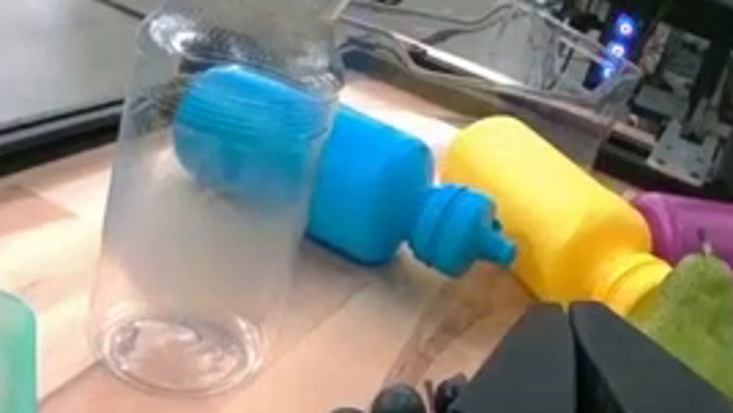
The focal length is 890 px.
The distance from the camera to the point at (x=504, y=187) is 0.499 metres.
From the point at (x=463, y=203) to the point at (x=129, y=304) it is 0.189 metres.
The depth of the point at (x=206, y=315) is 0.347 metres.
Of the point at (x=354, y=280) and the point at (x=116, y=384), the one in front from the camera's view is the point at (x=116, y=384).
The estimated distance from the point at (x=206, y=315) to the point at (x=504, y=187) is 0.212 metres.
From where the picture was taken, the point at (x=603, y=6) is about 1.152 metres away.
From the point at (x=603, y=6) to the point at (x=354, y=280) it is 0.806 metres.
